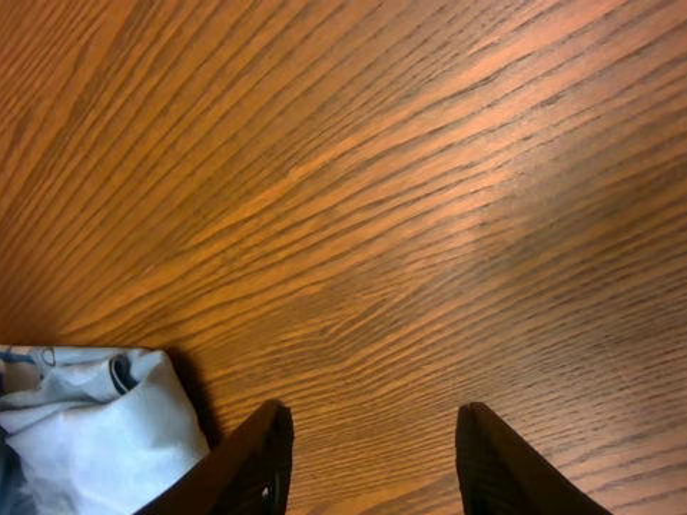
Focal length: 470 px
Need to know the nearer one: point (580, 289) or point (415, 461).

point (580, 289)

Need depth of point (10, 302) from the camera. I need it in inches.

13.5 in

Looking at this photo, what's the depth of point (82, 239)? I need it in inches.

11.5 in

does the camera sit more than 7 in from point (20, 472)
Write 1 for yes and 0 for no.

1

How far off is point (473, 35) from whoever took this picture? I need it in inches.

6.7 in

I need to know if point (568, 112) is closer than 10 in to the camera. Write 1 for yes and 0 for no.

1

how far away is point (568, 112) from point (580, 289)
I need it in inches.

2.6 in

